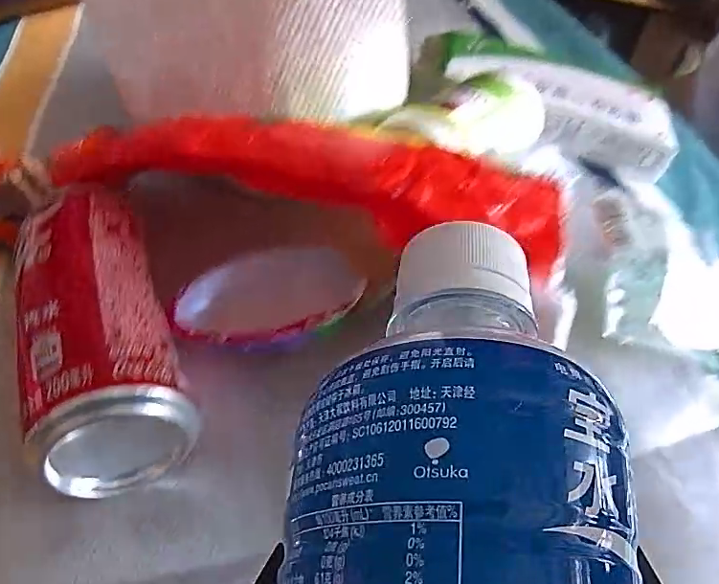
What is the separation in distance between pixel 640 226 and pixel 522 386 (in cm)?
17.5

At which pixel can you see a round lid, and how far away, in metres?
(270, 294), 0.214 metres

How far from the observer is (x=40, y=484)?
0.585 ft

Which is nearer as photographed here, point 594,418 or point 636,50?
point 594,418

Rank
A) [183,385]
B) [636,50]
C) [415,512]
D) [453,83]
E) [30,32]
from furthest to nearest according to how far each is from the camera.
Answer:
[636,50], [30,32], [453,83], [183,385], [415,512]

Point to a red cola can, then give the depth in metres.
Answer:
(97,333), 0.155 metres

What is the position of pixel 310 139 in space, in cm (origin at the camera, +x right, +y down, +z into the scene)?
(-1.7, -5.0, 18.8)

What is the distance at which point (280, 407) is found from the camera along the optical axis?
20.6cm

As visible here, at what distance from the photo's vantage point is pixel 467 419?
0.271 ft

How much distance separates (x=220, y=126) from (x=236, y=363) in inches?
3.38

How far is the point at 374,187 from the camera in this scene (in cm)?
17.1

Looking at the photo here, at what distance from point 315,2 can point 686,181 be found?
10.39 inches

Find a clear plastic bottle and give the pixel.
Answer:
(460, 514)

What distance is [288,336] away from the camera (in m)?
0.19

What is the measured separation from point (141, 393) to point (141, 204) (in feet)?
0.48

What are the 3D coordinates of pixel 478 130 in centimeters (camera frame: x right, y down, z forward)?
(4.9, -7.1, 24.6)

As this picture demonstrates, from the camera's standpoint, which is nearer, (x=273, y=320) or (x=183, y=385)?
(x=183, y=385)

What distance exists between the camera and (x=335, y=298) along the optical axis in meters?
0.20

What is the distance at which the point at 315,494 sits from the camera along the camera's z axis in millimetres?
88

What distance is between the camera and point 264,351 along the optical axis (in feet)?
0.72
